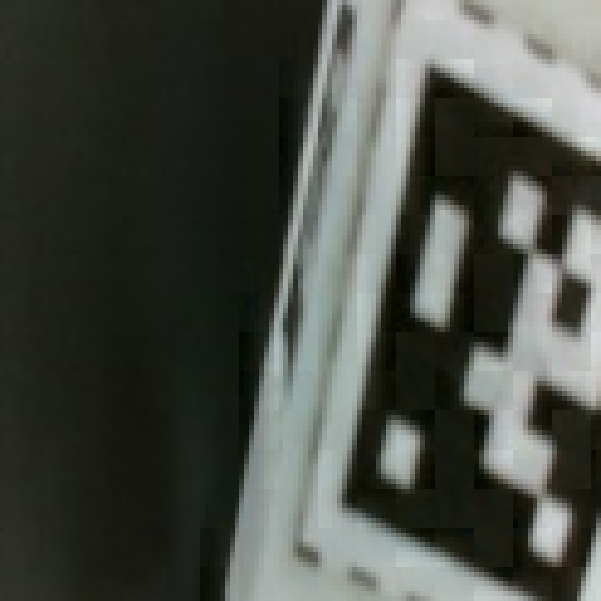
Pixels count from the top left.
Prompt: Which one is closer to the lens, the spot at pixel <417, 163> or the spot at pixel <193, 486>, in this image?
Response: That's the spot at pixel <417, 163>.

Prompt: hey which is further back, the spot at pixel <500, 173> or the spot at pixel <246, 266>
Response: I think the spot at pixel <246, 266>.

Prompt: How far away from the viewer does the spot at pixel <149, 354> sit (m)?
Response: It's roughly 0.088 m from the lens.

